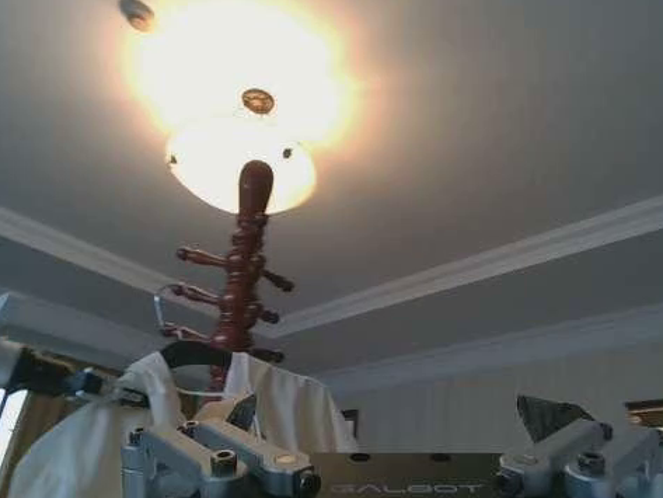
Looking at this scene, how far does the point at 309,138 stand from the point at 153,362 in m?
1.840

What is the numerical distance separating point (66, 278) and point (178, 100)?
6.786 feet

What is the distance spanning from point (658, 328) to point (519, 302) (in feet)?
2.889

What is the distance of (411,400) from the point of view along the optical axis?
14.916 ft

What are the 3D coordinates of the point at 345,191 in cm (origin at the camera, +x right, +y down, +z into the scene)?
(7.8, -29.3, 286.4)

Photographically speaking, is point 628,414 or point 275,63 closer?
point 275,63

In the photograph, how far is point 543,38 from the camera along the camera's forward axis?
192.5cm

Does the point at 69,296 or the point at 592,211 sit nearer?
the point at 592,211

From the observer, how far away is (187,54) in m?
2.171

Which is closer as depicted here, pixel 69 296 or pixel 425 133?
pixel 425 133

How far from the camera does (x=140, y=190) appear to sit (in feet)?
10.009

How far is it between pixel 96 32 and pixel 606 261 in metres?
2.689

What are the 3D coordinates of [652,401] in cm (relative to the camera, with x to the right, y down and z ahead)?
(194.6, 92.5, 315.5)

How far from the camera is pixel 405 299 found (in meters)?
3.656

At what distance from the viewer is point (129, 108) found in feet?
8.152

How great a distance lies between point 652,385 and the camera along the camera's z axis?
323.6cm

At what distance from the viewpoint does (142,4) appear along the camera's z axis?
2.000 m
